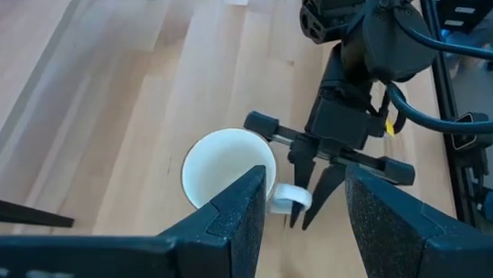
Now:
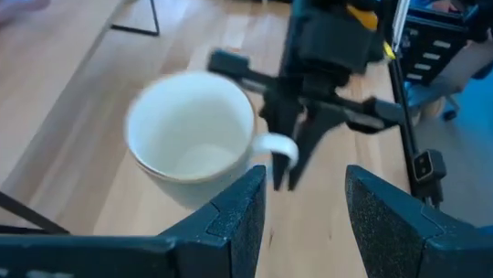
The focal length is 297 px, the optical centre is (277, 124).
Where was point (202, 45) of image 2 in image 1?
[202, 5]
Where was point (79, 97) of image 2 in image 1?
[74, 73]
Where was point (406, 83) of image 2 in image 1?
[444, 31]
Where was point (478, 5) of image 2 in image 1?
out of view
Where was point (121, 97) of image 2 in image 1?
[117, 70]
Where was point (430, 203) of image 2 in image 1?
[472, 176]
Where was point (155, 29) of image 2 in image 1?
out of view
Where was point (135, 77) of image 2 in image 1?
[131, 46]
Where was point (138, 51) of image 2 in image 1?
[133, 17]
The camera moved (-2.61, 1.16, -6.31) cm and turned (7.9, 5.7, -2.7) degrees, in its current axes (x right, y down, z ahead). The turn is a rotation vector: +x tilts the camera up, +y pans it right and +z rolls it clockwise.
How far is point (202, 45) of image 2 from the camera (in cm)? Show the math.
Match in image 1: (202, 5)
Lens distortion: small
With the camera's turn undone = (202, 5) rotated by (-7.9, -5.7, 2.7) degrees = (179, 44)
Parallax in x = 179 − 202 = -23 px
Pixels from centre = 179 − 277 = -98 px
Depth = (focal length × move right − pixels from centre × move ahead) ÷ parallax = (297 × (-2.61) − (-98) × (-6.31)) ÷ (-23) = (-775.17 − 618.38) ÷ (-23) = -1393.55 ÷ (-23) = 60.6 cm
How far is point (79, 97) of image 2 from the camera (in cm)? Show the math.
Match in image 1: (74, 73)
Lens distortion: small
With the camera's turn undone = (74, 73) rotated by (-7.9, -5.7, 2.7) degrees = (33, 101)
Parallax in x = 33 − 79 = -46 px
Pixels from centre = 33 − 277 = -244 px
Depth = (focal length × move right − pixels from centre × move ahead) ÷ parallax = (297 × (-2.61) − (-244) × (-6.31)) ÷ (-46) = (-775.17 − 1539.64) ÷ (-46) = -2314.81 ÷ (-46) = 50.3 cm
